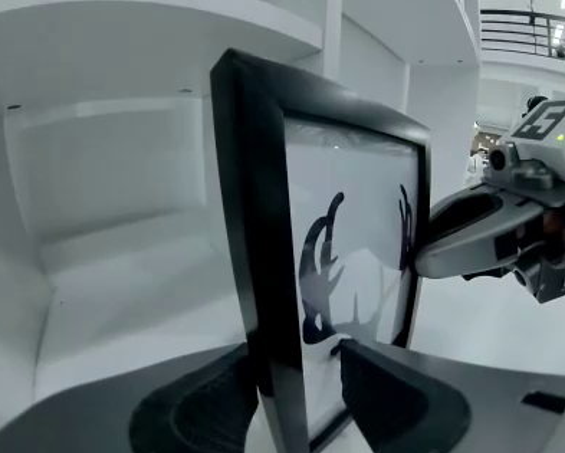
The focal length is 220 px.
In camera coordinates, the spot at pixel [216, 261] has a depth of 30.6 centimeters.
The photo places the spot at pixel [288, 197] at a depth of 6.9 centimeters.
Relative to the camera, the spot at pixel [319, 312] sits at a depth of 8.7 centimeters.
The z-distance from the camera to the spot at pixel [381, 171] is 10.3 centimeters.
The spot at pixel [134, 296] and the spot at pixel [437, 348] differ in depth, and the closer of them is the spot at pixel [437, 348].
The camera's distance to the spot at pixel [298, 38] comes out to 9.9 centimeters.
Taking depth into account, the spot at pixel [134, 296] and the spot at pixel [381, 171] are 28.4 centimeters apart.
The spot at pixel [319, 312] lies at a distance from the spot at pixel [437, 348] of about 19.9 centimeters.
